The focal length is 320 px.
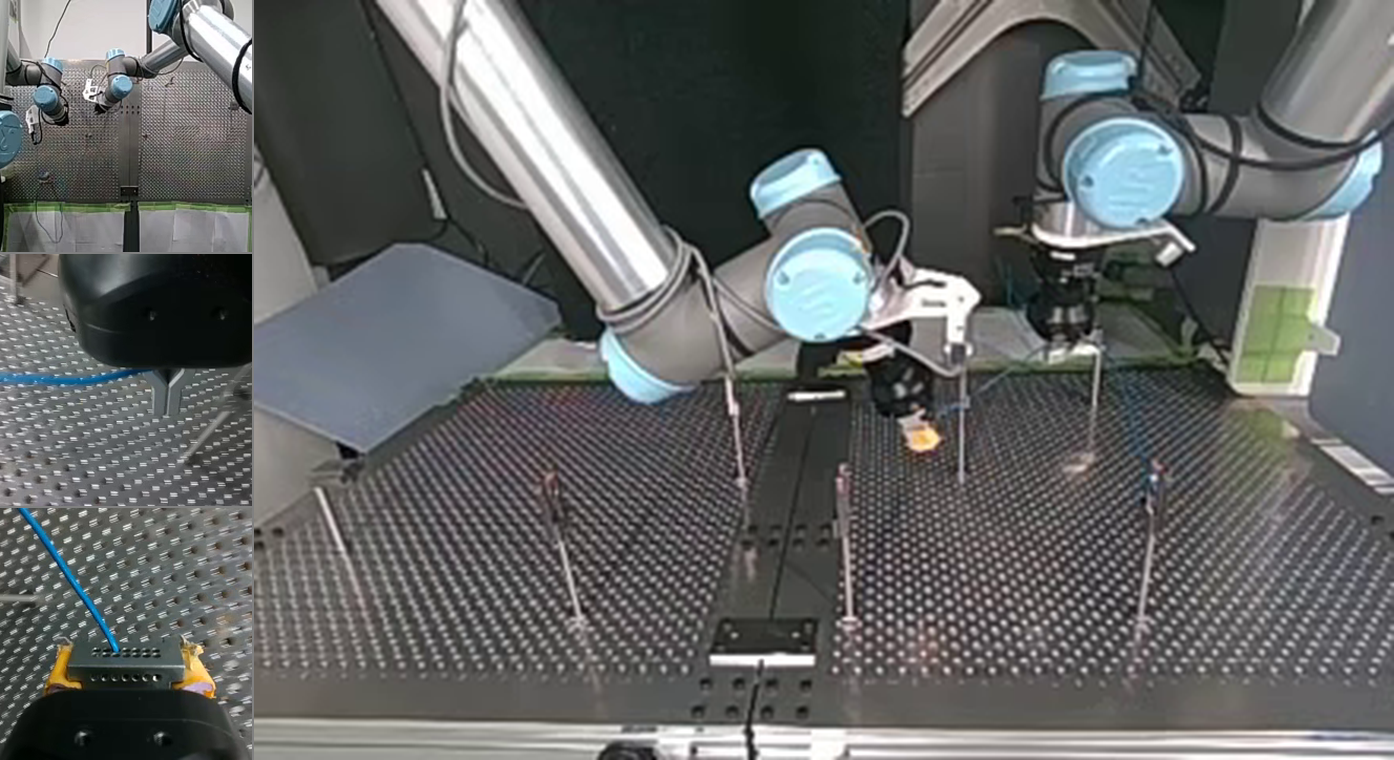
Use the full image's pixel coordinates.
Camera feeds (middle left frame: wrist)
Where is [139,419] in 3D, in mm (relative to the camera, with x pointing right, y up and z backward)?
(15, -46, -375)

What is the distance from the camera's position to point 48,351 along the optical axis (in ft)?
1.33

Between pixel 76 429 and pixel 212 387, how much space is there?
199mm

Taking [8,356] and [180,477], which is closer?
[180,477]

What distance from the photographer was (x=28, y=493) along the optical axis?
0.30m

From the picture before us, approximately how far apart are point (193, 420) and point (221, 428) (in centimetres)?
3.7

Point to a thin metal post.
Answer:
(209, 427)

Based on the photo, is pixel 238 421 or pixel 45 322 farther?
pixel 45 322

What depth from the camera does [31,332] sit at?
0.42 meters

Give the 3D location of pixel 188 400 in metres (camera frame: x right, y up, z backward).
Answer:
(0.081, -0.027, -0.411)

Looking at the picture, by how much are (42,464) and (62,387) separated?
0.10 m

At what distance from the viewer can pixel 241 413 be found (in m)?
0.42

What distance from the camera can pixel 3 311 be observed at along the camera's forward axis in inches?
16.99

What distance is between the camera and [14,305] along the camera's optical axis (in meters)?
0.44

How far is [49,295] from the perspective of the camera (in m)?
0.47

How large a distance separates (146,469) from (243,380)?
0.703 feet

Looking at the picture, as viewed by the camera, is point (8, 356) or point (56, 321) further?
point (56, 321)

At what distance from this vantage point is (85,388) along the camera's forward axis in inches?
15.12
